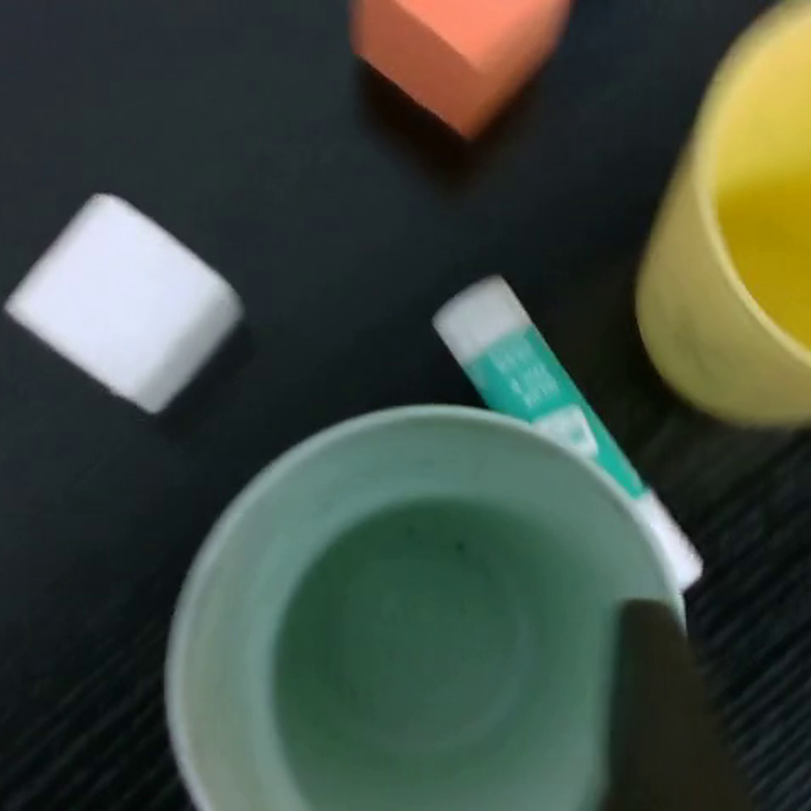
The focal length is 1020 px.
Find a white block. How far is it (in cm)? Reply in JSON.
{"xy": [122, 303], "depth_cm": 23.6}
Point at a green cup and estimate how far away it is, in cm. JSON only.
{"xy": [402, 661], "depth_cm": 22.2}
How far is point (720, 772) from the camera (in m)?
0.078
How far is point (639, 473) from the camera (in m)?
0.258
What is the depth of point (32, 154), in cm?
27.3
